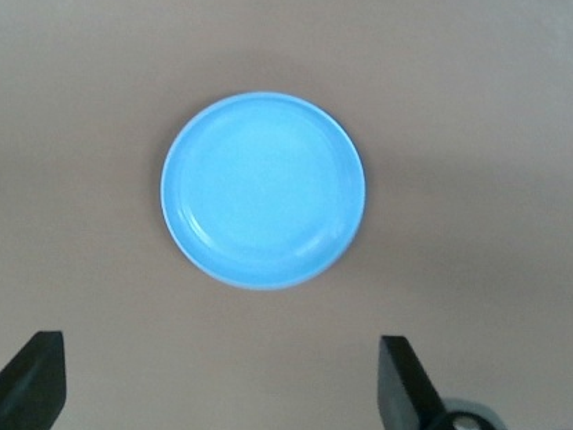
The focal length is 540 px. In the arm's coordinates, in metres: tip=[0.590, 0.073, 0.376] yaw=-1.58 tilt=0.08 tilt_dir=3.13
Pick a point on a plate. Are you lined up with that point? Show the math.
Plate: pixel (263, 183)
Spot straight below the gripper: (246, 137)
Error right in the picture ≈ 0.015 m
Error up in the picture ≈ -0.047 m
Picture right, in the arm's axes = (cos(yaw), sin(yaw)) = (cos(-1.58), sin(-1.58)) = (-0.009, -1.000)
Picture up, in the arm's axes = (-sin(yaw), cos(yaw)) = (1.000, -0.009)
Move = error right × picture right + error up × picture up = 0.015 × (-0.009, -1.000) + (-0.047) × (1.000, -0.009) = (-0.047, -0.015) m
Goal = tip + move = (0.590, 0.073) + (-0.047, -0.015) = (0.543, 0.058) m
Distance to move = √((-0.047)² + (-0.015)²) = 0.049 m
Lined up (within 0.02 m)? 0.049 ≥ 0.02, so no
